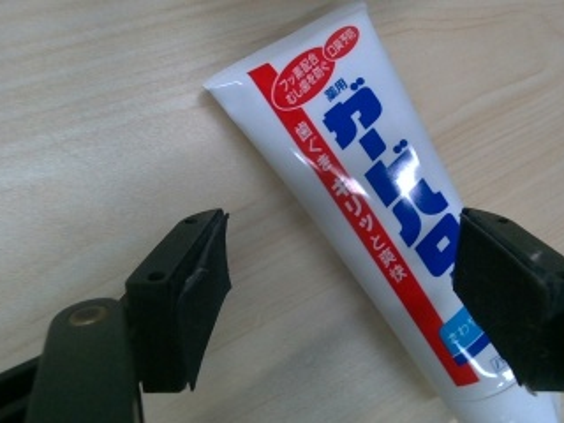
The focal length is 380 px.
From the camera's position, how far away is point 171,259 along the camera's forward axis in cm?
7.5

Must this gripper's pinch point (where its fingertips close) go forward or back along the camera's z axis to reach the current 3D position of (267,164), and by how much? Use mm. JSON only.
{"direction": "forward", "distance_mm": 18}

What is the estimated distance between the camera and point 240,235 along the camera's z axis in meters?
0.129

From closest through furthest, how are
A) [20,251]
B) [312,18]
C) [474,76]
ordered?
[20,251] < [312,18] < [474,76]

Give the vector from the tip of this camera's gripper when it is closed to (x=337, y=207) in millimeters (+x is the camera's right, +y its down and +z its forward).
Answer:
(1, -9, 4)

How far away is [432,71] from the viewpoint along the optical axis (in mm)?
148

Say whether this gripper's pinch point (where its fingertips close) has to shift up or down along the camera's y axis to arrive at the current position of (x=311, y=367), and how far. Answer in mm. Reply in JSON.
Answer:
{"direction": "down", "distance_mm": 49}

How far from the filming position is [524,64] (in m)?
0.162

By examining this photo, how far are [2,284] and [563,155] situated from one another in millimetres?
223

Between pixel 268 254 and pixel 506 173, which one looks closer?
pixel 268 254

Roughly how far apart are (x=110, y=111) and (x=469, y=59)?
138mm

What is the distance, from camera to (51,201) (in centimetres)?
11.3

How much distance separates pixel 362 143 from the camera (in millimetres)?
115

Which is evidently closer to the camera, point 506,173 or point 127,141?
point 127,141

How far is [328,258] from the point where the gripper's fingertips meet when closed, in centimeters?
2.7

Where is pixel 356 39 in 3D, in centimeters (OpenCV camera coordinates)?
(2.3, -5.2, 11.5)

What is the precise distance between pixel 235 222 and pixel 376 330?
0.069m

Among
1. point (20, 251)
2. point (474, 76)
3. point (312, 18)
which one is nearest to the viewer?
point (20, 251)

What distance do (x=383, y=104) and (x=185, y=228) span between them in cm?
7.1

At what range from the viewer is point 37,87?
111mm

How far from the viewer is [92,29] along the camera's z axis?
0.114m

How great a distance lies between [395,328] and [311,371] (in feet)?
0.113

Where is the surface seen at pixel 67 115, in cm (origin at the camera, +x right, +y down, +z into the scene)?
(-6.1, -2.8, 11.3)

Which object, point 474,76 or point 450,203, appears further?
point 474,76

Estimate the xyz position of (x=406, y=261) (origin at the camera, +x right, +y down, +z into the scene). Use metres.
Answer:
(0.039, 0.016, 0.117)

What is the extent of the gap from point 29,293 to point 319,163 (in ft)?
0.299

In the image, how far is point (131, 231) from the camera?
11.9cm
